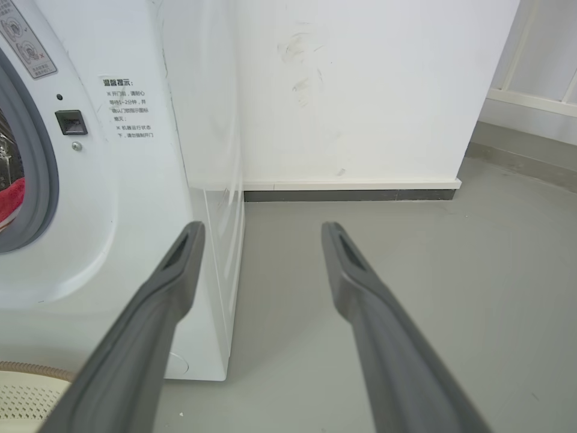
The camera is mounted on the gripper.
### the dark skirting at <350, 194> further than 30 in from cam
Yes.

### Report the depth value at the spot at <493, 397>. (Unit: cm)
Estimated at 53.4 cm.

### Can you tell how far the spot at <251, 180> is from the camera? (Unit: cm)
Estimated at 95.8 cm.

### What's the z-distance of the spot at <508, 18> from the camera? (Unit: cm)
Around 71.8 cm.

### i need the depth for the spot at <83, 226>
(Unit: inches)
12.4 in or so.

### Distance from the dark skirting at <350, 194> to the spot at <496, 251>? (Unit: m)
0.417 m

